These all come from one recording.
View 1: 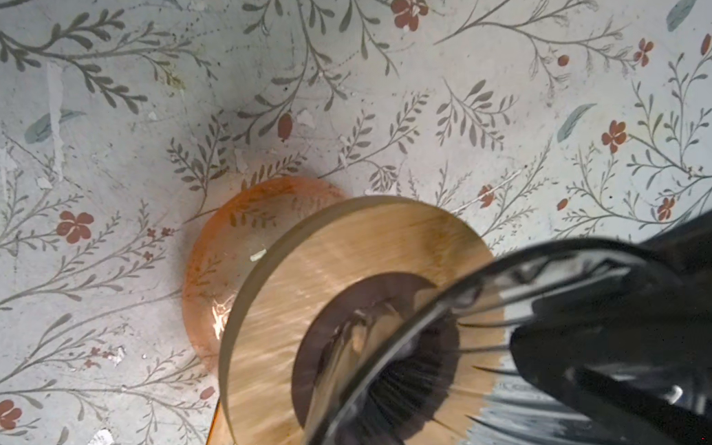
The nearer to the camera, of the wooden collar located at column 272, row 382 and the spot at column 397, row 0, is the wooden collar located at column 272, row 382.
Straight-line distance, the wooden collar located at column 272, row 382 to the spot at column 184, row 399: 12 cm.
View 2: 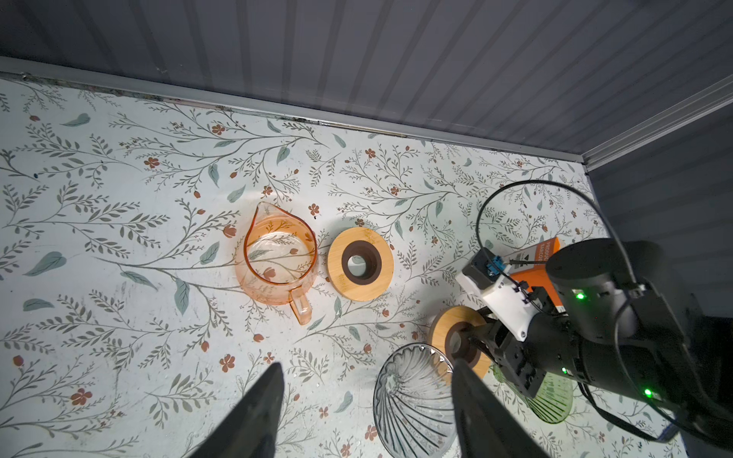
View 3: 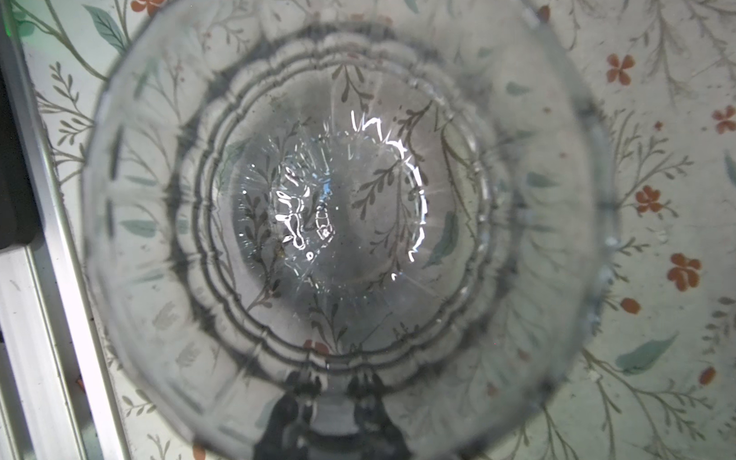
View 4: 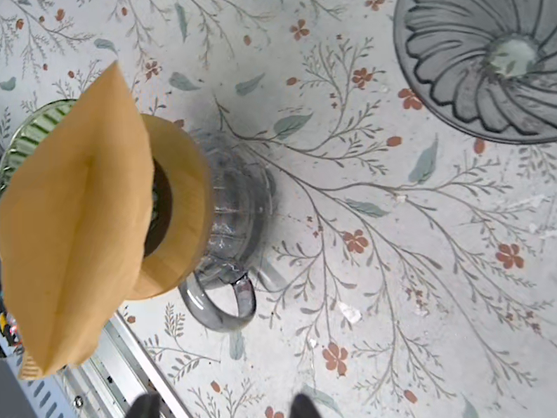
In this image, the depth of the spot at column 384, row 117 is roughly 32 cm.
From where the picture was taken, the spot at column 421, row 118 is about 31 cm away.
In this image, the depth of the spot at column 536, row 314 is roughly 29 cm.
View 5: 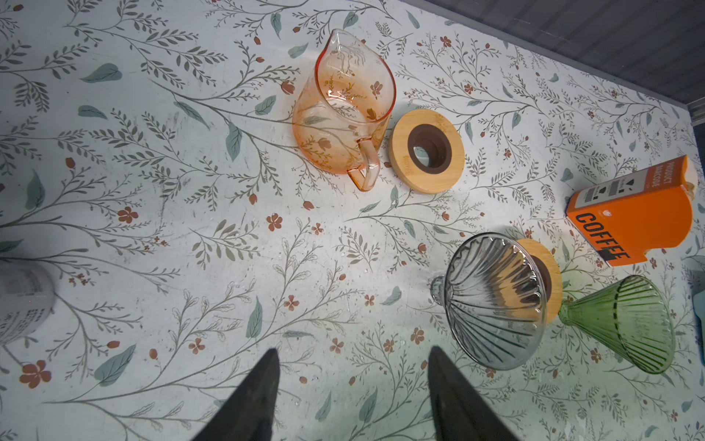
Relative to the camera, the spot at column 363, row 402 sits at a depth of 25 cm.
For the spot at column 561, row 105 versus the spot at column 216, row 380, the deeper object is the spot at column 561, row 105.
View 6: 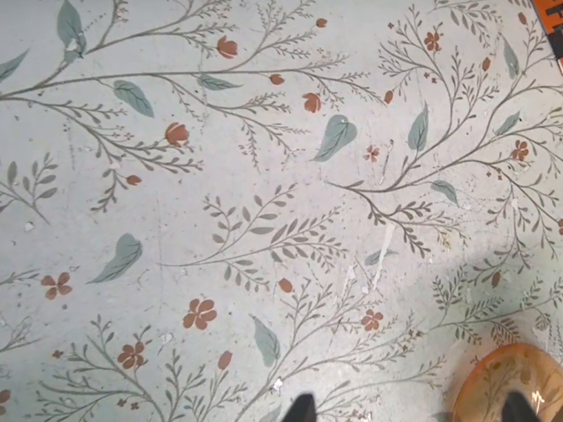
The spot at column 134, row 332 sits 28 cm from the camera.
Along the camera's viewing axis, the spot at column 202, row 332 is 29 cm out.
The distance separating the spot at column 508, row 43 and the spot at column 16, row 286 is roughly 33 cm.
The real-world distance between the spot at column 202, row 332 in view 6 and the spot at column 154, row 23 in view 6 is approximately 16 cm.
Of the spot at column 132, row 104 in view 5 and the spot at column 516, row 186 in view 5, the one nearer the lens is the spot at column 132, row 104 in view 5.
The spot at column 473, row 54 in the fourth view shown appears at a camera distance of 28 cm.
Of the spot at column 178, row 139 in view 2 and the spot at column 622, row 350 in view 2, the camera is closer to the spot at column 622, row 350 in view 2.
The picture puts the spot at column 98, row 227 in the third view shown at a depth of 12 cm.
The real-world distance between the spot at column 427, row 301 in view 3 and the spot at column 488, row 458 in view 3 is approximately 8 cm.
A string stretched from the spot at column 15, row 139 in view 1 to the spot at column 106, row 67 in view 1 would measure 4 cm.
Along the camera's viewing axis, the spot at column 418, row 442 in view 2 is 28 cm out.
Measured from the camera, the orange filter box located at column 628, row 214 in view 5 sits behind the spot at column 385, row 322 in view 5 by 5 cm.
